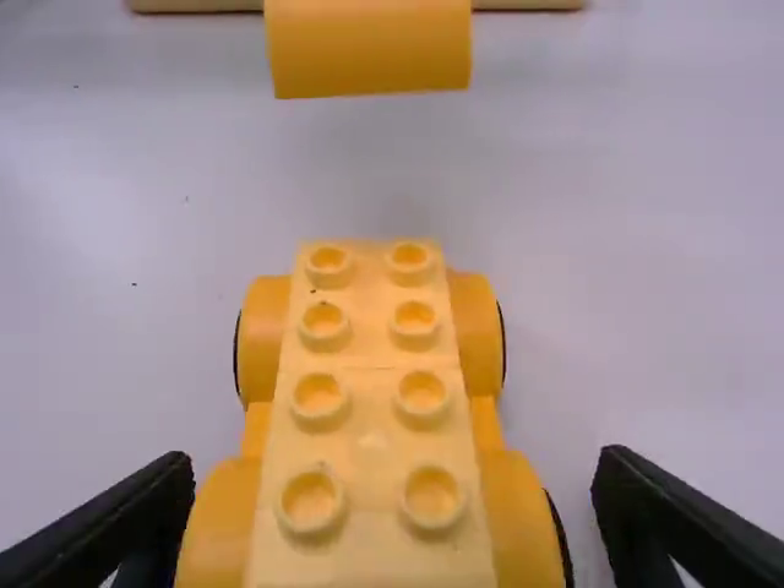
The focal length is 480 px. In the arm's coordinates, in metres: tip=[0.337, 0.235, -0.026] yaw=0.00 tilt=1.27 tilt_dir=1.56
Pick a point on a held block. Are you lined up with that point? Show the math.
Held block: at (371, 459)
Going straight down, the gripper lands at: (397, 475)
Error right in the image ≈ -0.004 m
Error up in the image ≈ -0.010 m (as if seen from straight overhead; perspective puts the point's pixel above the landing spot)
Image right, in the arm's axes = (cos(yaw), sin(yaw)) = (cos(0.00), sin(0.00)) = (1.000, 0.000)
Image up, in the arm's axes = (-sin(yaw), cos(yaw)) = (0.000, 1.000)
Move = error right × image right + error up × image up = -0.004 × (1.000, 0.000) + (-0.010) × (0.000, 1.000) = (-0.004, -0.010) m
Target = tip + move = (0.337, 0.235) + (-0.004, -0.010) = (0.333, 0.225) m
Length of the move = √((-0.004)² + (-0.010)²) = 0.011 m
Lined up (within 0.02 m)? 0.011 < 0.02, so yes
